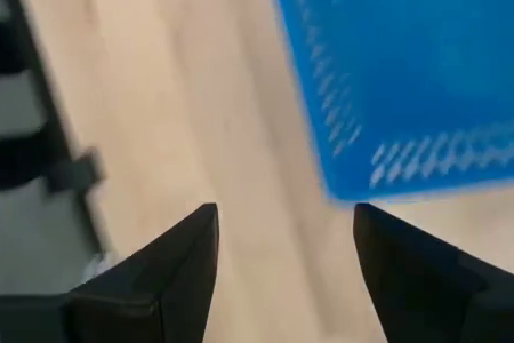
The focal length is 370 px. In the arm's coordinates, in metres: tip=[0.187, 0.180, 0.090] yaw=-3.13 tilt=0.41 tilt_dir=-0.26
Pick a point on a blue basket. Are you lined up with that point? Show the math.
Blue basket: at (456, 38)
Where the gripper would land: (326, 172)
Gap right in the image ≈ 0.046 m
Gap up in the image ≈ 0.054 m
Image right, in the arm's axes = (cos(yaw), sin(yaw)) = (cos(-3.13), sin(-3.13)) = (-1.000, -0.012)
Image up, in the arm's axes = (-sin(yaw), cos(yaw)) = (0.012, -1.000)
Move = gap right × image right + gap up × image up = 0.046 × (-1.000, -0.012) + 0.054 × (0.012, -1.000) = (-0.045, -0.055) m
Goal = tip + move = (0.187, 0.180) + (-0.045, -0.055) = (0.142, 0.125) m
Length of the move = √((-0.045)² + (-0.055)²) = 0.071 m
Lined up (within 0.02 m)? 0.071 ≥ 0.02, so no
